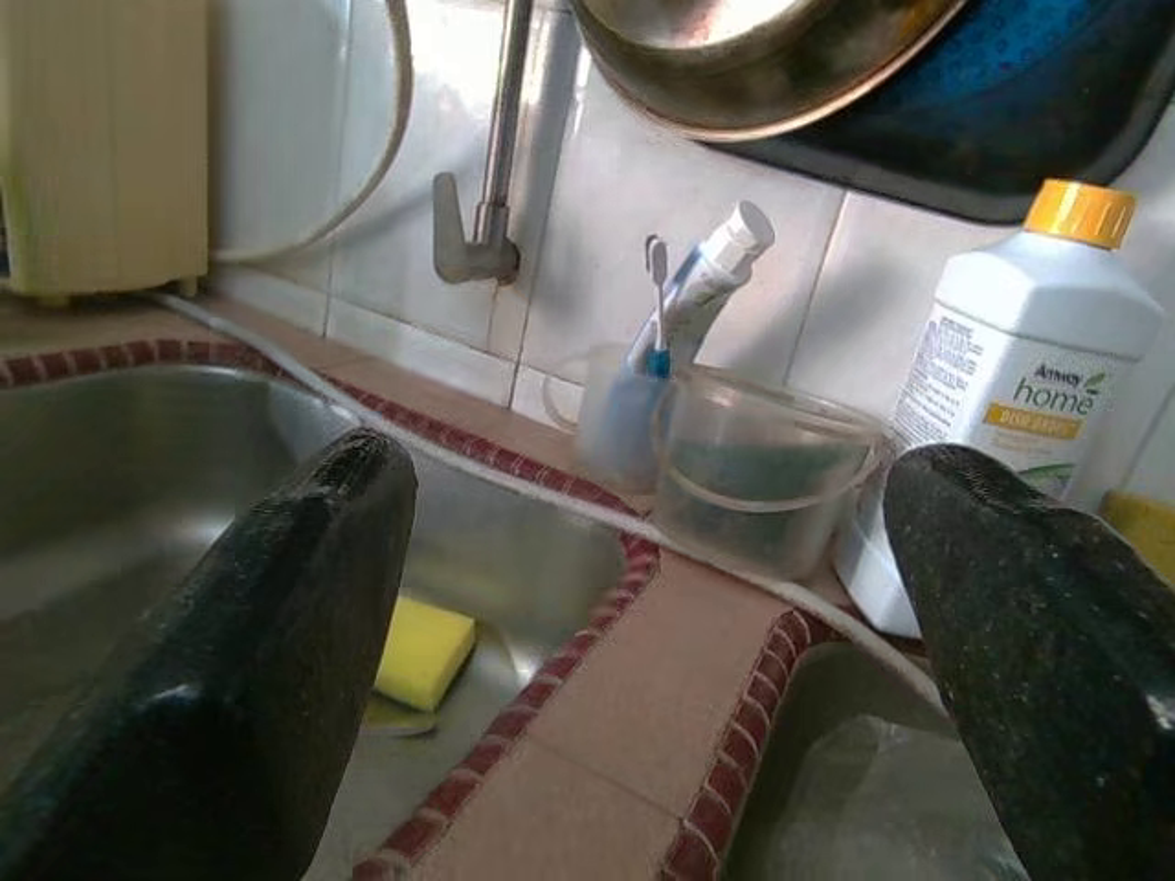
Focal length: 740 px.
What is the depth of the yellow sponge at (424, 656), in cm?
48.8
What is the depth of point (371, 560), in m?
0.083
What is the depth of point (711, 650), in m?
0.335
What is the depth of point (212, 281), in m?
0.662
